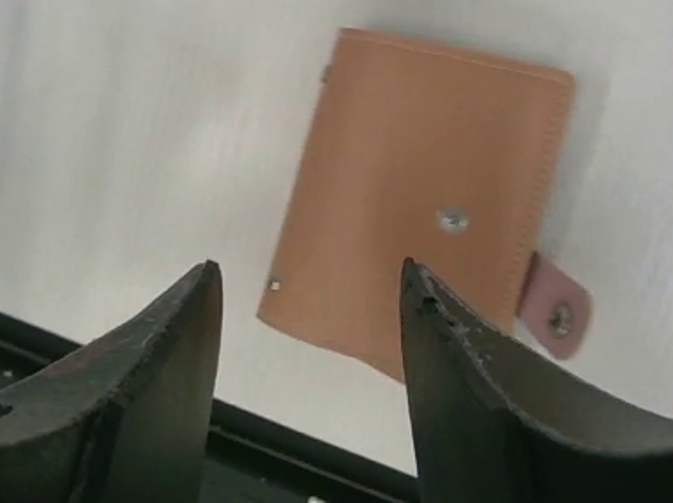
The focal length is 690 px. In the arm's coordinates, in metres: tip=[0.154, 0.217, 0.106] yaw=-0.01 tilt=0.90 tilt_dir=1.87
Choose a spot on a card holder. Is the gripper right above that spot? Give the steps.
Card holder: pixel (431, 147)
Going straight down, the gripper lands at: (401, 241)
Error right in the image ~ 0.010 m
Error up in the image ~ 0.030 m
Image right, in the arm's axes = (cos(yaw), sin(yaw)) = (cos(-0.01), sin(-0.01)) = (1.000, -0.010)
Image up, in the arm's axes = (-sin(yaw), cos(yaw)) = (0.010, 1.000)
Move = error right * image right + error up * image up = 0.010 * (1.000, -0.010) + 0.030 * (0.010, 1.000) = (0.010, 0.030) m
Target = tip + move = (0.154, 0.217) + (0.010, 0.030) = (0.164, 0.247) m
Length of the move = sqrt(0.010**2 + 0.030**2) = 0.032 m
Lined up (within 0.02 m)? 0.032 >= 0.02, so no
